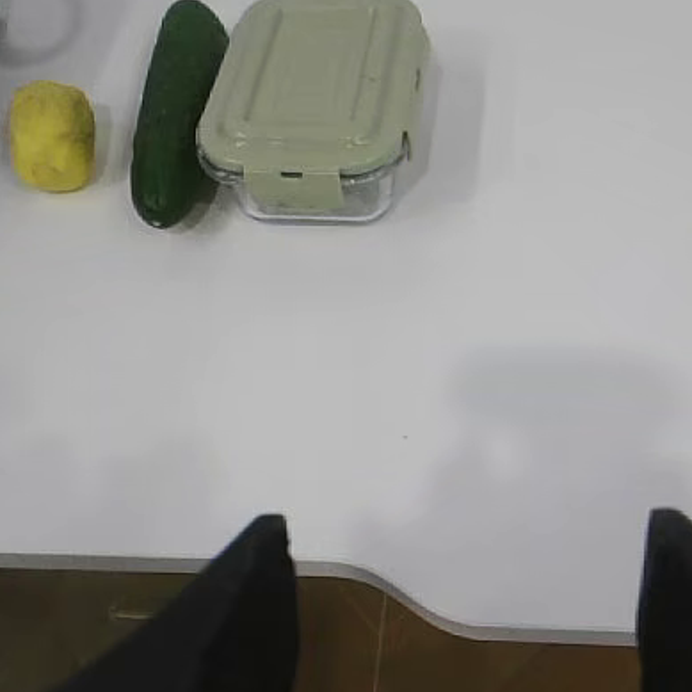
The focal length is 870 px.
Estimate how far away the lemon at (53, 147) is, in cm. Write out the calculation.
Actual size ≈ 5.8 cm
Edges: (53, 82), (53, 193)
Apparent size = 193 − 82 = 111 px
Depth = focal length × actual size ÷ apparent size = 870 × 5.8 ÷ 111 = 45.5 cm
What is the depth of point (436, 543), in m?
0.359
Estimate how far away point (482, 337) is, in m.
0.416
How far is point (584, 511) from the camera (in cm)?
36.6
